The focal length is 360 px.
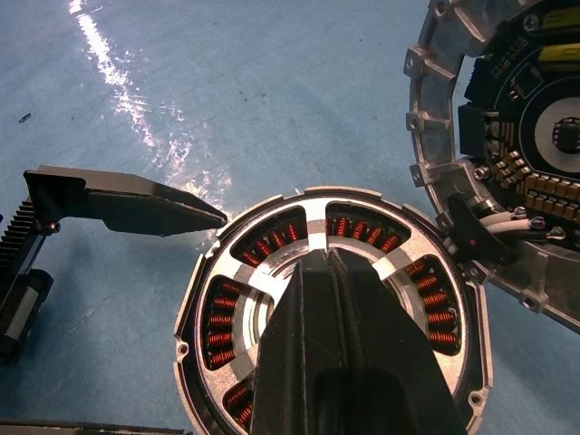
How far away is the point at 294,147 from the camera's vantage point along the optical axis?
197 mm

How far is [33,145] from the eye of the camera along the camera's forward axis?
22.8 centimetres

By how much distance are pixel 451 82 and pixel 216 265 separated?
0.298 ft

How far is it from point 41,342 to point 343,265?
147 millimetres

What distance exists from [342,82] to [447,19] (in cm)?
13.9

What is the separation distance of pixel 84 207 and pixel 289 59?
164 mm

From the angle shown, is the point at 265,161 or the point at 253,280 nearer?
the point at 253,280

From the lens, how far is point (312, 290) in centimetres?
7.3

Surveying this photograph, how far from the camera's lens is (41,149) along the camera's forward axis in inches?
8.84

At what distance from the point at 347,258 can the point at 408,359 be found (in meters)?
0.031

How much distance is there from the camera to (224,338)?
116 millimetres

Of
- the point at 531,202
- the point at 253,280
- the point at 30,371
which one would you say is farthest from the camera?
the point at 30,371

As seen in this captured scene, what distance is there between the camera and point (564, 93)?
0.075 m

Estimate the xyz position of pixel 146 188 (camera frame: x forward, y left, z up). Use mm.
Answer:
(139, 54, 12)

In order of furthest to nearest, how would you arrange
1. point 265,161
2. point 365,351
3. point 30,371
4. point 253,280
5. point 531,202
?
point 265,161, point 30,371, point 253,280, point 531,202, point 365,351

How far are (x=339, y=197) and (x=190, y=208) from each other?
2.38 inches

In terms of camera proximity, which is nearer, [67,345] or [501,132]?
[501,132]

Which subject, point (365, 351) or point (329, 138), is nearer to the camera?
point (365, 351)

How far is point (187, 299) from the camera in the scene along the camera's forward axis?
0.395 feet

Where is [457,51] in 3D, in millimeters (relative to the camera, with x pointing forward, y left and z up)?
(88, -42, 42)

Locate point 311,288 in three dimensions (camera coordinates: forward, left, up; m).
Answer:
(0.074, -0.005, -0.014)

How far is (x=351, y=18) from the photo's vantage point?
256 mm

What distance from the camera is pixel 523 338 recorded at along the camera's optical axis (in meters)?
0.129
